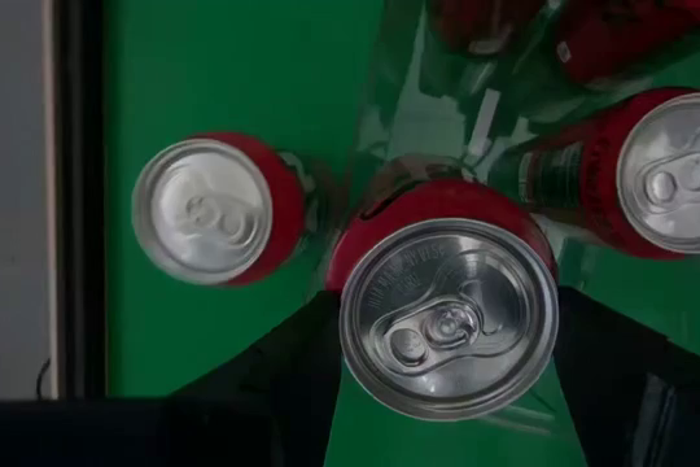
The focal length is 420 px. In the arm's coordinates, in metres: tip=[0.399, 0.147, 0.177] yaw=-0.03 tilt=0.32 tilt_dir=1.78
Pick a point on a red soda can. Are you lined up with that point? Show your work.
Red soda can: pixel (450, 318)
Spot straight below the gripper: (435, 310)
Error right in the picture: about 0.003 m
Error up in the picture: about 0.000 m
Picture right, in the arm's axes = (cos(yaw), sin(yaw)) = (cos(-0.03), sin(-0.03)) = (1.000, -0.030)
Picture up, in the arm's axes = (-sin(yaw), cos(yaw)) = (0.030, 1.000)
Move = error right * picture right + error up * picture up = 0.003 * (1.000, -0.030) + 0.000 * (0.030, 1.000) = (0.003, 0.000) m
New position = tip + move = (0.399, 0.147) + (0.003, 0.000) = (0.402, 0.147) m
Length of the move = sqrt(0.003^2 + 0.000^2) = 0.003 m
Lined up (within 0.02 m)? 0.003 < 0.02, so yes
